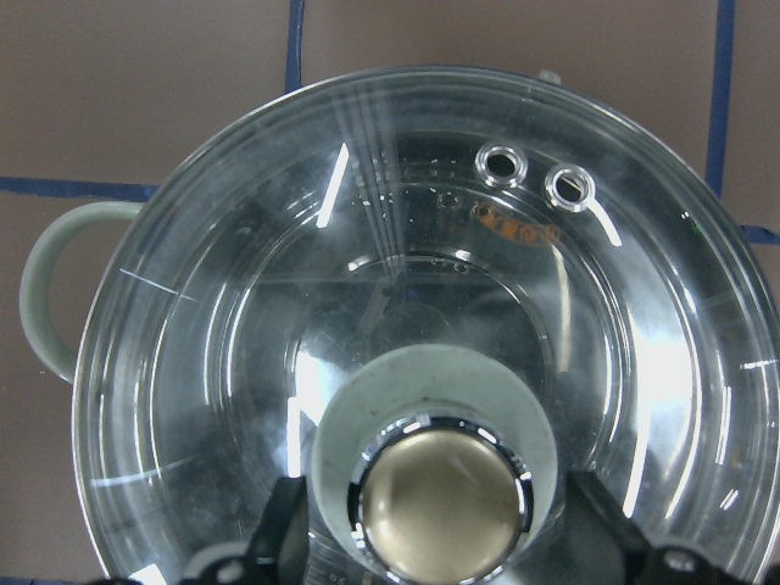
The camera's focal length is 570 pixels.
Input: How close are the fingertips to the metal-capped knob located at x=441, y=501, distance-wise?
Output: 0.030 m away.
